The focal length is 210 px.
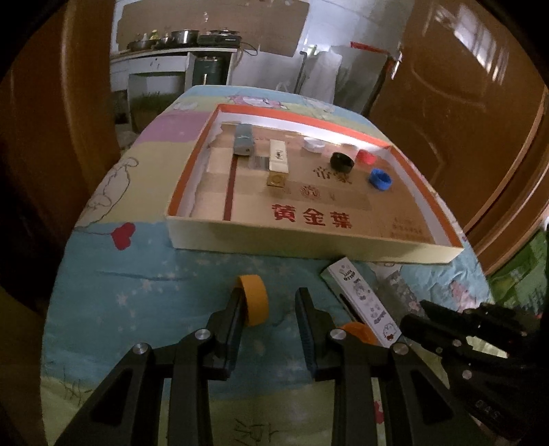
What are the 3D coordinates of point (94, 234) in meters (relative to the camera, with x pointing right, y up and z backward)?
(-0.141, 0.004, -0.123)

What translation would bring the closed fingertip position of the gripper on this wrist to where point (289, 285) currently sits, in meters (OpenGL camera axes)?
(0.012, 0.004, -0.010)

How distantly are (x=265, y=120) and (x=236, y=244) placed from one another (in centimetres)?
22.5

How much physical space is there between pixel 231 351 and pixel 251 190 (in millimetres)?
144

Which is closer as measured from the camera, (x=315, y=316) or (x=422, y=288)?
(x=315, y=316)

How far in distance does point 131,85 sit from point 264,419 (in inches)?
79.09

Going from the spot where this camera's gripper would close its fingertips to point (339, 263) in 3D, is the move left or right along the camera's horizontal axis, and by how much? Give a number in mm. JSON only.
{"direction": "right", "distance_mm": 50}

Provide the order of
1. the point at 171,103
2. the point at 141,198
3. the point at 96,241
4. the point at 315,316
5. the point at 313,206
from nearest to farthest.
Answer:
the point at 315,316 → the point at 96,241 → the point at 141,198 → the point at 313,206 → the point at 171,103

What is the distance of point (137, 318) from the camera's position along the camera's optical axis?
0.101 m

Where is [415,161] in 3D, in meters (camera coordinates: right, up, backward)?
(0.571, 0.315, -0.656)

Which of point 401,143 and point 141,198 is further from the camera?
point 401,143

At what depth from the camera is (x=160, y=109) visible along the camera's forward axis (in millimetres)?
1341

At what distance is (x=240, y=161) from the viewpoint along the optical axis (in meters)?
0.211

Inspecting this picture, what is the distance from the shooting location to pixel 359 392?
0.048 meters

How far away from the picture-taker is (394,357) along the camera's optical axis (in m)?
0.061

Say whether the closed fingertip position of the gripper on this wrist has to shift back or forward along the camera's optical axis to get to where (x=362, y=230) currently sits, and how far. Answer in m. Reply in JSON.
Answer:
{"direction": "forward", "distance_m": 0.059}

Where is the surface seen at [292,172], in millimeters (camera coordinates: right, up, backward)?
(22, 72, -217)

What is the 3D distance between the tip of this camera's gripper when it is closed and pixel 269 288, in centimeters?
0.7

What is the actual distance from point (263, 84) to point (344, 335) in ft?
7.014

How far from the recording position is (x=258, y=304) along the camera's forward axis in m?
0.102

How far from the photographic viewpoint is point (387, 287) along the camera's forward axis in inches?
5.55

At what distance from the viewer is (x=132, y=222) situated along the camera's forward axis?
5.48 inches

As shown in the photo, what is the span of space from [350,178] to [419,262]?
127mm

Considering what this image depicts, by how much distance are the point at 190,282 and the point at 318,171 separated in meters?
0.181

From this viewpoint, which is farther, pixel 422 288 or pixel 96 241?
pixel 422 288

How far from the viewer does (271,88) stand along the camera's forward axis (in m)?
1.630

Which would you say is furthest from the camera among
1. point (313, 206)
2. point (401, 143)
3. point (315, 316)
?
point (401, 143)
